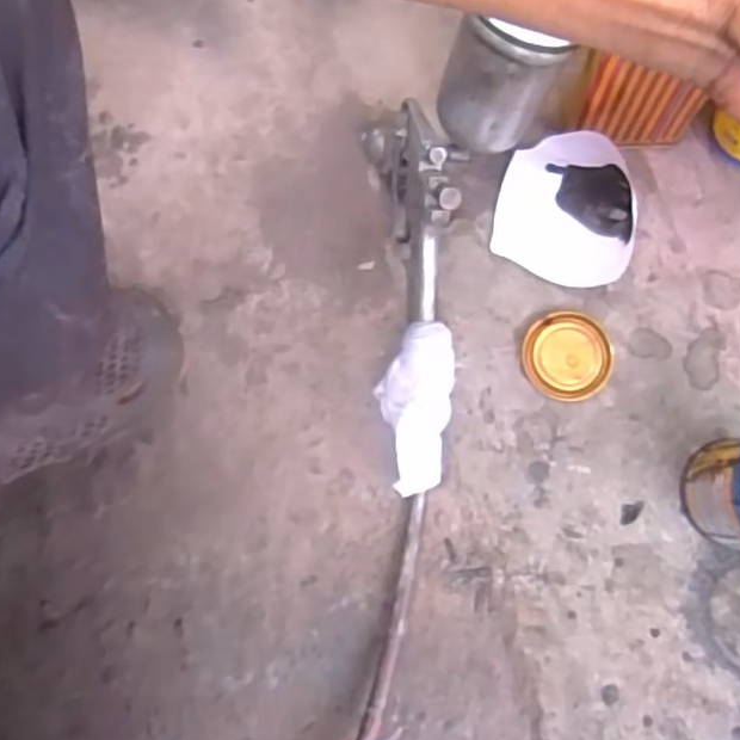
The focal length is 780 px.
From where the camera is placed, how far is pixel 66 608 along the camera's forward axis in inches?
23.35

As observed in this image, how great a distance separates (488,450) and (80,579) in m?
0.296

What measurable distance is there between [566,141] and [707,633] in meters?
0.352

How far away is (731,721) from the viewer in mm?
514

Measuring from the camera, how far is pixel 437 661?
550 millimetres

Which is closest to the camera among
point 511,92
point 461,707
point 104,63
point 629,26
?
point 629,26

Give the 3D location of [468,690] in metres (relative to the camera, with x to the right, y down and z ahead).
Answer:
(0.069, 0.212, 0.544)

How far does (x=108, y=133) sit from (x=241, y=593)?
37.4 centimetres

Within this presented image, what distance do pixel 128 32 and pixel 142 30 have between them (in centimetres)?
1.2

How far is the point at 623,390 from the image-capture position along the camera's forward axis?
0.553m

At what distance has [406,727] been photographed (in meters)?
0.547

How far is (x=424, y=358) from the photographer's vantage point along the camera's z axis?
535 mm

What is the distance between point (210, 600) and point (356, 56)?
428 millimetres

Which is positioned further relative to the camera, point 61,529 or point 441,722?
point 61,529

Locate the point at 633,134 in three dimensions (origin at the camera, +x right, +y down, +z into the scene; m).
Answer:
(0.205, -0.183, 0.568)

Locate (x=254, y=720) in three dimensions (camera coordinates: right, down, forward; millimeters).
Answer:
(-71, 228, 562)

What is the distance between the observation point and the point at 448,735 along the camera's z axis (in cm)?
54.3

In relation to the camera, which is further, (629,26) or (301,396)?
(301,396)

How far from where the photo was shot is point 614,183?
567 millimetres

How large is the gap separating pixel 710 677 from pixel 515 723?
13.4 cm

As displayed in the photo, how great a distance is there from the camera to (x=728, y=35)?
0.208 metres

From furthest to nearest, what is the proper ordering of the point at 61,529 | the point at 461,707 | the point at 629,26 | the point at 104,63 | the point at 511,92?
1. the point at 104,63
2. the point at 61,529
3. the point at 461,707
4. the point at 511,92
5. the point at 629,26

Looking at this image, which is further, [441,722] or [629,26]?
[441,722]
